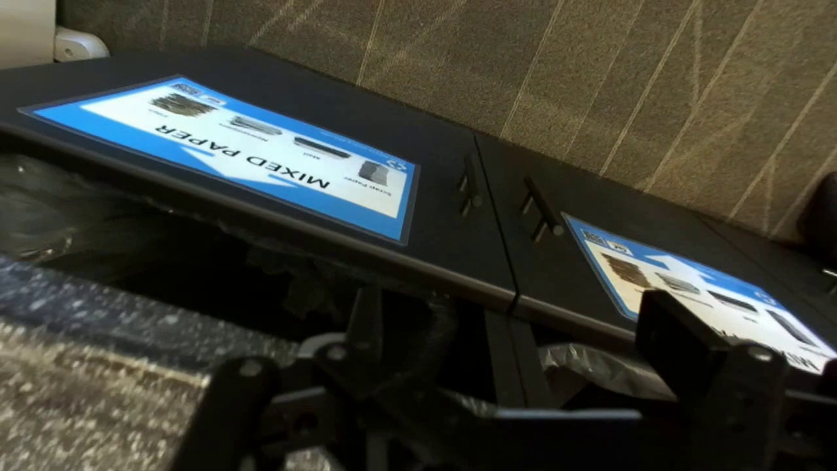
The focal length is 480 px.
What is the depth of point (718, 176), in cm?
92.9
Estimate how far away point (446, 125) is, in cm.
79.9
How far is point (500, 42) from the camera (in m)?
0.852
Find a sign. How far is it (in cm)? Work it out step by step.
Location: (170, 120)
Edges: (100, 94), (412, 201)
Size in pixels = √((412 − 100)² + (201 − 94)²) = 330 px
Actual size ≈ 28.3 cm
Distance from the camera = focal length × actual size ÷ size in pixels = 480 × 28.3 ÷ 330 = 41.2 cm
